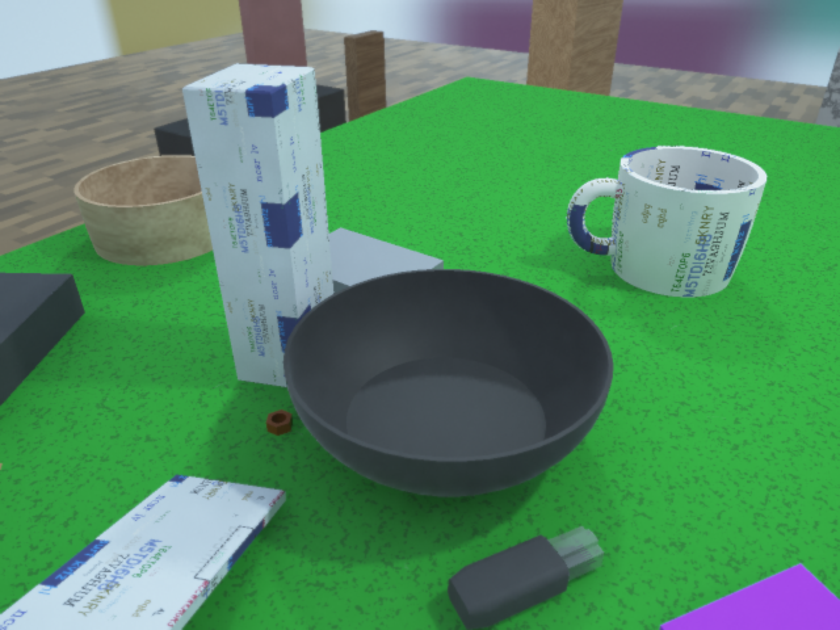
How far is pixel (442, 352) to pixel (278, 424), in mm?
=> 82
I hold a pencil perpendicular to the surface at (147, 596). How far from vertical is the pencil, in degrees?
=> 20
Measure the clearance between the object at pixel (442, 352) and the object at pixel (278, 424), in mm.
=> 16
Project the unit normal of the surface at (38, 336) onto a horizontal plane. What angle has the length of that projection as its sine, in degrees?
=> 90
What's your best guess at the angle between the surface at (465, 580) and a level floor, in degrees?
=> 11
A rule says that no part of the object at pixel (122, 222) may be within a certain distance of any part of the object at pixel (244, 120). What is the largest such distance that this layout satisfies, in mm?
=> 105
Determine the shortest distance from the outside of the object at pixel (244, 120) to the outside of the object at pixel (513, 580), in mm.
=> 118
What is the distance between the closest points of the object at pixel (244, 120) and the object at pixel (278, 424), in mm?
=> 19
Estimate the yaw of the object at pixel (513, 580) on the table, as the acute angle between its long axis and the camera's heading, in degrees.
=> 65
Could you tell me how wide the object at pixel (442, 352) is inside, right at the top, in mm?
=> 120
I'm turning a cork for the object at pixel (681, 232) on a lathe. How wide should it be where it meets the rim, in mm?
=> 67
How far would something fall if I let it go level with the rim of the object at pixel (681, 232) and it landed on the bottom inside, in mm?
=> 53
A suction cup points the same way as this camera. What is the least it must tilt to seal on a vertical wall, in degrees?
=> 32
